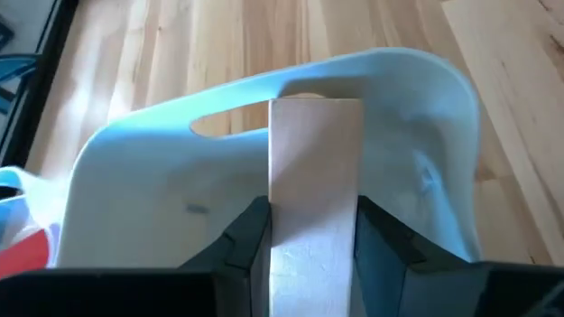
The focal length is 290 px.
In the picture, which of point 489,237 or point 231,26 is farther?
point 231,26

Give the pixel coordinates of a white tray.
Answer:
(156, 195)

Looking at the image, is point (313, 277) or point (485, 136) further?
point (485, 136)

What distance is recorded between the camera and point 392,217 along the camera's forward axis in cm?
8.6

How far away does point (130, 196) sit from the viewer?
149 mm

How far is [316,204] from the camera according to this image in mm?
93

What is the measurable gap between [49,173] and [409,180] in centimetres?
32.4

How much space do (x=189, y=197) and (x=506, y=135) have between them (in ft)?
0.631

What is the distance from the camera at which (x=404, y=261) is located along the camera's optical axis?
0.064 meters

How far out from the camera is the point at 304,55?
246mm

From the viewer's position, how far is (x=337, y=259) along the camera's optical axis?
0.310 ft

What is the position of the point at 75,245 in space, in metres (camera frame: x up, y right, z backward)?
(-0.037, -0.088, -0.124)

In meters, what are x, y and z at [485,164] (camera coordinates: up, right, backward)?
(-0.004, 0.120, -0.170)

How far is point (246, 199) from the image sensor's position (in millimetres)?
176

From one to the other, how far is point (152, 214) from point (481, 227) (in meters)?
0.181

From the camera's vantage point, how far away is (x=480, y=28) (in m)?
0.207

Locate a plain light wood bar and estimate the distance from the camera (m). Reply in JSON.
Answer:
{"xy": [314, 177], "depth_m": 0.092}

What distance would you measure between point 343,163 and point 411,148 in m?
0.078

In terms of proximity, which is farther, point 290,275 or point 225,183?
point 225,183
